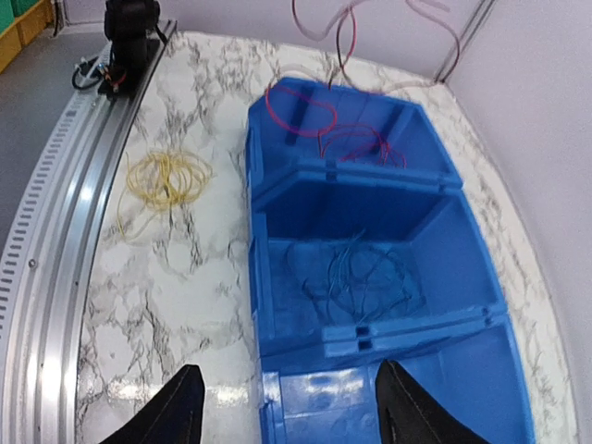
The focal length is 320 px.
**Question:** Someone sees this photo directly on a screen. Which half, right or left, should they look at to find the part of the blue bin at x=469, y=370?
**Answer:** right

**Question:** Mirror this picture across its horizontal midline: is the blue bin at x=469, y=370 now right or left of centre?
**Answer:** right

